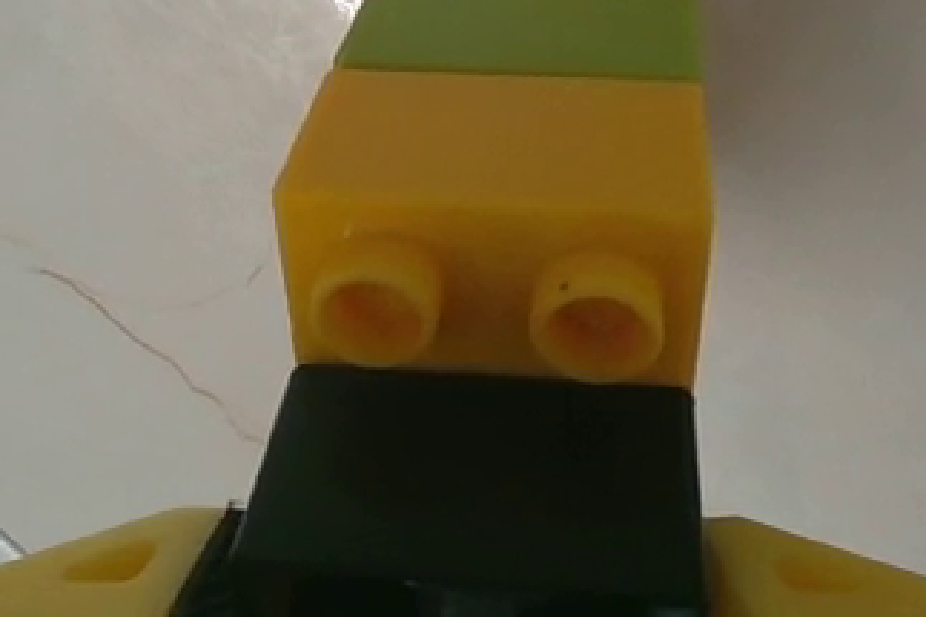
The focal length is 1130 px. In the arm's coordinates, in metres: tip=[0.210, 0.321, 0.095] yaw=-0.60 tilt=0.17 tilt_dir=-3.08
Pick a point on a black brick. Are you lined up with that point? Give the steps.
Black brick: at (471, 480)
Where the gripper would land: (463, 561)
Error right in the picture ~ 0.001 m
Error up in the picture ~ 0.015 m
Picture right, in the arm's axes = (cos(yaw), sin(yaw)) = (cos(-0.60), sin(-0.60)) = (0.825, -0.565)
Picture up, in the arm's axes = (-sin(yaw), cos(yaw)) = (0.565, 0.825)
Move = error right * picture right + error up * picture up = 0.001 * (0.825, -0.565) + 0.015 * (0.565, 0.825) = (0.009, 0.012) m
Target = tip + move = (0.210, 0.321) + (0.009, 0.012) = (0.219, 0.333) m
Distance to move = sqrt(0.009**2 + 0.012**2) = 0.015 m
Lined up (within 0.02 m)? 0.015 < 0.02, so yes
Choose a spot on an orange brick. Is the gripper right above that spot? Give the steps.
Orange brick: at (500, 202)
Where the gripper would land: (463, 561)
Error right in the picture ~ 0.002 m
Error up in the picture ~ 0.031 m
Picture right, in the arm's axes = (cos(yaw), sin(yaw)) = (cos(-0.60), sin(-0.60)) = (0.825, -0.565)
Picture up, in the arm's axes = (-sin(yaw), cos(yaw)) = (0.565, 0.825)
Move = error right * picture right + error up * picture up = 0.002 * (0.825, -0.565) + 0.031 * (0.565, 0.825) = (0.019, 0.024) m
Target = tip + move = (0.210, 0.321) + (0.019, 0.024) = (0.229, 0.345) m
Distance to move = sqrt(0.019**2 + 0.024**2) = 0.031 m
Lined up (within 0.02 m)? 0.031 >= 0.02, so no
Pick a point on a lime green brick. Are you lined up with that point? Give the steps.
Lime green brick: at (526, 27)
Where the gripper would land: (463, 561)
Error right in the picture ~ 0.001 m
Error up in the picture ~ 0.031 m
Picture right, in the arm's axes = (cos(yaw), sin(yaw)) = (cos(-0.60), sin(-0.60)) = (0.825, -0.565)
Picture up, in the arm's axes = (-sin(yaw), cos(yaw)) = (0.565, 0.825)
Move = error right * picture right + error up * picture up = 0.001 * (0.825, -0.565) + 0.031 * (0.565, 0.825) = (0.018, 0.025) m
Target = tip + move = (0.210, 0.321) + (0.018, 0.025) = (0.228, 0.346) m
Distance to move = sqrt(0.018**2 + 0.025**2) = 0.031 m
Lined up (within 0.02 m)? 0.031 >= 0.02, so no
